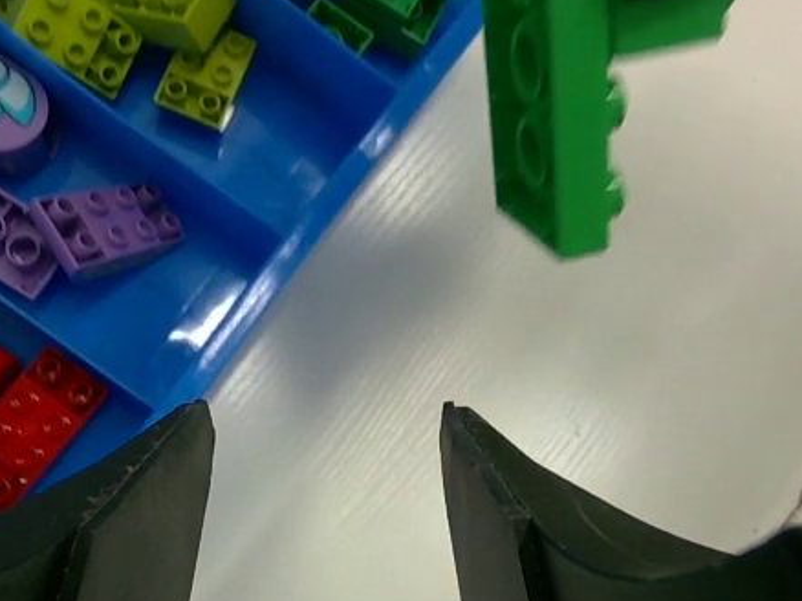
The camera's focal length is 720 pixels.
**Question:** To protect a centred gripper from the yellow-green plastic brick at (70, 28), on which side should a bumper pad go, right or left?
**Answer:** left

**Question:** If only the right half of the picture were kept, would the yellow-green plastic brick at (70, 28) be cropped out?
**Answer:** yes

